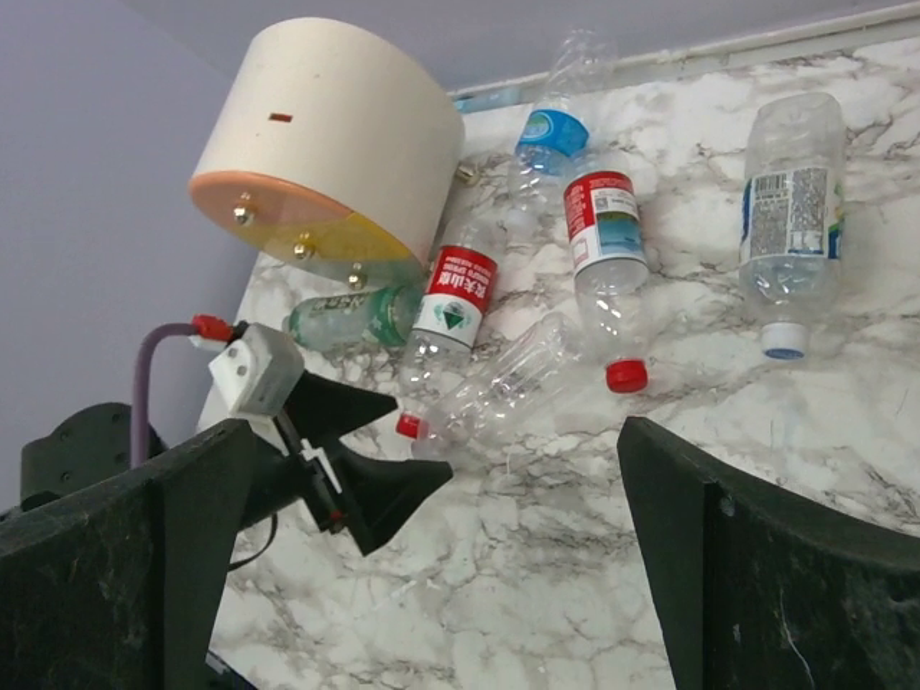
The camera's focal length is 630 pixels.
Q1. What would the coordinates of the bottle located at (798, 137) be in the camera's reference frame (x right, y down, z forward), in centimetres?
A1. (24.4, -15.3, 44.7)

